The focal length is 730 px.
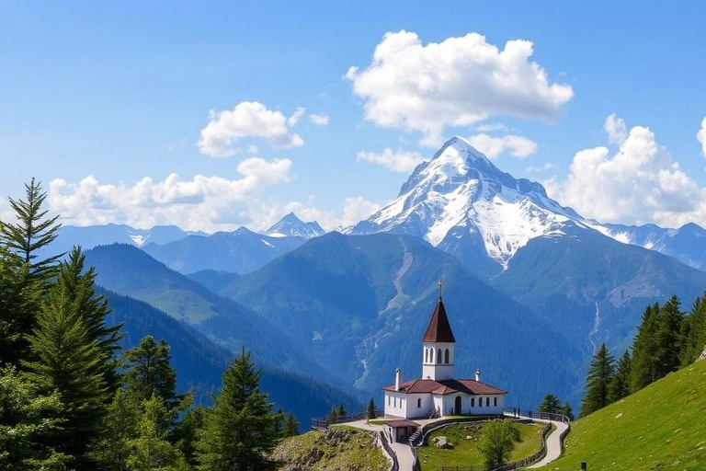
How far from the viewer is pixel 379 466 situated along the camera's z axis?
7694 cm

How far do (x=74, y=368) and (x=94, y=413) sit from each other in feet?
8.12

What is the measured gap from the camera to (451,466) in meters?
71.2

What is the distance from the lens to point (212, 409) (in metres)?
55.7

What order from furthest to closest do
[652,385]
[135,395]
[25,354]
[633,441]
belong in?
[652,385], [135,395], [633,441], [25,354]

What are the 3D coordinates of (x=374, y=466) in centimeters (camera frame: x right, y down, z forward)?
(231, 2475, 7806)

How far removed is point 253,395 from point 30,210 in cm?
2049

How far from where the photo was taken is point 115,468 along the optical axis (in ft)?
132

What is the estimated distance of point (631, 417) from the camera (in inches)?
2408

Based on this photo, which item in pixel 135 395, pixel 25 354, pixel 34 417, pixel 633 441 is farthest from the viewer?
pixel 135 395

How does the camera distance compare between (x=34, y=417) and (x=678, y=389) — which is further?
(x=678, y=389)

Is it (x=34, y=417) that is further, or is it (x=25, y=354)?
(x=25, y=354)

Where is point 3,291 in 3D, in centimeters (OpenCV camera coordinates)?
(-1955, 311, 4075)

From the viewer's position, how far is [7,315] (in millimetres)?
40938

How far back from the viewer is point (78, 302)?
152 ft

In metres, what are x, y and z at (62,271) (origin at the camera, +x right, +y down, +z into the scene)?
(-19.50, 2.43, 48.88)

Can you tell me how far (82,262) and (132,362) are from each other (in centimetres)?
1984

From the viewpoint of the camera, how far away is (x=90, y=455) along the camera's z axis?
1426 inches

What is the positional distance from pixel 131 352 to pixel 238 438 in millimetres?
18490

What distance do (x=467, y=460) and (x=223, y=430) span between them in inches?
1327

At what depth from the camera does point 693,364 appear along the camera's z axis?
66.4 m

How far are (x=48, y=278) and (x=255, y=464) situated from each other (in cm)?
1972

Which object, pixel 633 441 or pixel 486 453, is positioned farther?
pixel 486 453
